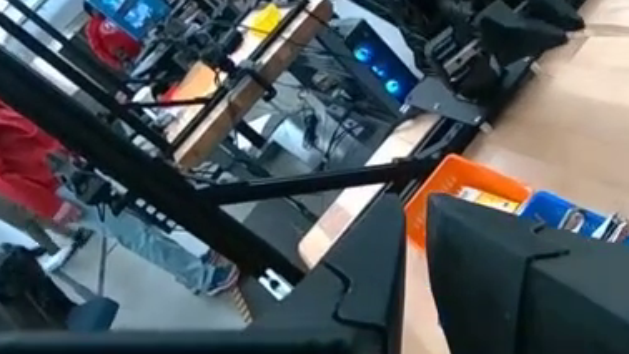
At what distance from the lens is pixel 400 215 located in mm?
95

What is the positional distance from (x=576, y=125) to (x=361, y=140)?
6.105 ft

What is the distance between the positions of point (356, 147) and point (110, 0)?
1.764m

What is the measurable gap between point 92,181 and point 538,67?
1.490 meters

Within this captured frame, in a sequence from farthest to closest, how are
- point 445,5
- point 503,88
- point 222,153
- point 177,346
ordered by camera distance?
point 222,153 → point 503,88 → point 445,5 → point 177,346

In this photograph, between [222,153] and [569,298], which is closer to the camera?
[569,298]

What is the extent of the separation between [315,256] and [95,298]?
200.8cm

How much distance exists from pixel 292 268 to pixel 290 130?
2.483 meters

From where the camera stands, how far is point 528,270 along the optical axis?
6.8cm

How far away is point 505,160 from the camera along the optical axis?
0.629 m

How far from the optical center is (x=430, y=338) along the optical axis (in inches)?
21.82

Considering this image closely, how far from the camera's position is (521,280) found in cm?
6.8

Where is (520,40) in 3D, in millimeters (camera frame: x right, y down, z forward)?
(180, -119, 450)

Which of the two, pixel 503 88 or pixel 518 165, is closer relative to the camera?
pixel 518 165

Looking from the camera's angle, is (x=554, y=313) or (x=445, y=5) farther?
(x=445, y=5)

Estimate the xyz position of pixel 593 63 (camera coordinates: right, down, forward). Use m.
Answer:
(0.333, -0.134, 0.608)

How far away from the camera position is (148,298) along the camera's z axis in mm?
3342

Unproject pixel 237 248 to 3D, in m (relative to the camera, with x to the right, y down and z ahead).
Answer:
(-0.087, 0.081, 0.646)

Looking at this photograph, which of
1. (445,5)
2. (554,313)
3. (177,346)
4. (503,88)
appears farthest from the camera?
(503,88)

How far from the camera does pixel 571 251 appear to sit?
67 millimetres

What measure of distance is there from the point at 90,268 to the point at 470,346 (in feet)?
13.768

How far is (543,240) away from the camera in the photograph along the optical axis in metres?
0.074

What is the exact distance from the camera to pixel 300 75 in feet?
10.564
